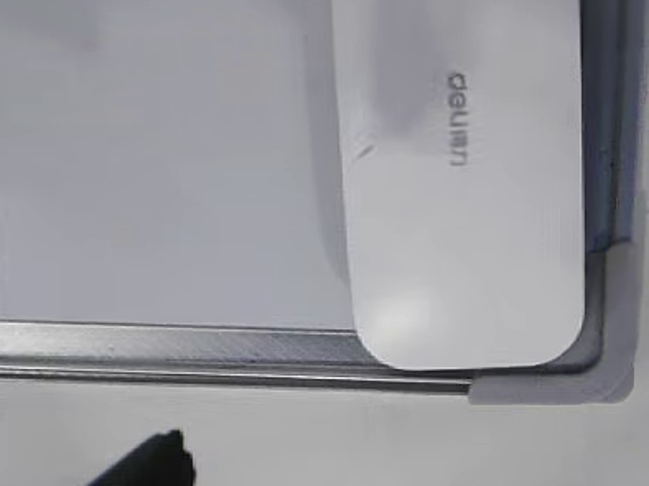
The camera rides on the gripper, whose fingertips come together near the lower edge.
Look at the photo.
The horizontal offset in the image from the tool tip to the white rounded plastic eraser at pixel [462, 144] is 1.3 centimeters right.
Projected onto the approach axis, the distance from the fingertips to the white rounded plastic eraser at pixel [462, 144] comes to 13.3 centimeters.
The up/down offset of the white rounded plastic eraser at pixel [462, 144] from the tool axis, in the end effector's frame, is 2.0 centimeters up.
